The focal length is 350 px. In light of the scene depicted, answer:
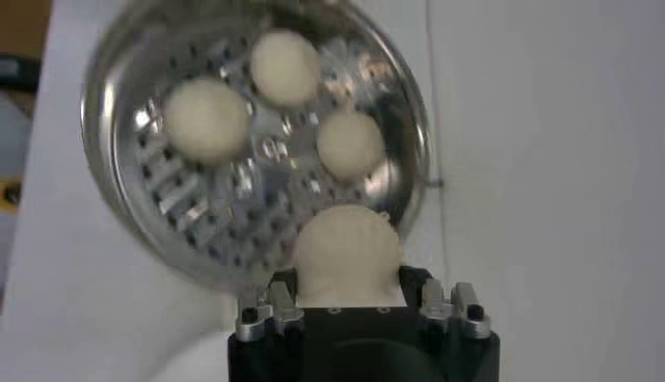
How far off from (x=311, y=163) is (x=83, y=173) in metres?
0.286

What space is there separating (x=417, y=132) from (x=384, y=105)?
0.052 metres

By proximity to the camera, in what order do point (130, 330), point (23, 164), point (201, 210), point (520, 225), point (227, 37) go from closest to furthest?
point (201, 210)
point (227, 37)
point (130, 330)
point (520, 225)
point (23, 164)

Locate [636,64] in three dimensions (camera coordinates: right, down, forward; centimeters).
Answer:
(29.2, -12.6, 33.2)

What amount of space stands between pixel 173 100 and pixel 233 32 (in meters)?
0.107

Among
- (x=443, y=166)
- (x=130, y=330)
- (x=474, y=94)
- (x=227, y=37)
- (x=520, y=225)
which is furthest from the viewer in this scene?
(x=443, y=166)

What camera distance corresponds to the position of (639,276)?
321 mm

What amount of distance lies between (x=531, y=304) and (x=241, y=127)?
400 millimetres

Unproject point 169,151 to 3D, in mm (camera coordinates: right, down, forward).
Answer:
(-153, -40, 315)

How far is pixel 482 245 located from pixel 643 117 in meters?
0.245

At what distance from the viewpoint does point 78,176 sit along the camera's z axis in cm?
41.5

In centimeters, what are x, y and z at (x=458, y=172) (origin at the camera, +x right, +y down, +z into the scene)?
(19.9, -3.6, 56.0)

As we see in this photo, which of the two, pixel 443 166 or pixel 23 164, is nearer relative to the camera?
pixel 443 166

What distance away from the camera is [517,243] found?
0.448 m

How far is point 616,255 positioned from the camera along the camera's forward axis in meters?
0.339

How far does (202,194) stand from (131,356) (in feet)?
0.761

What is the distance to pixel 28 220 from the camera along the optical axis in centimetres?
39.0

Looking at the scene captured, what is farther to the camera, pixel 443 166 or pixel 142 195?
pixel 443 166

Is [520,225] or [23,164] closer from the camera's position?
[520,225]

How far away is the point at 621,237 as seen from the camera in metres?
0.336

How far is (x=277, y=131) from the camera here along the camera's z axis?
0.360 m

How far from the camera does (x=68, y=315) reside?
38.5 cm

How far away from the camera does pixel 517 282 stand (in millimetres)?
445
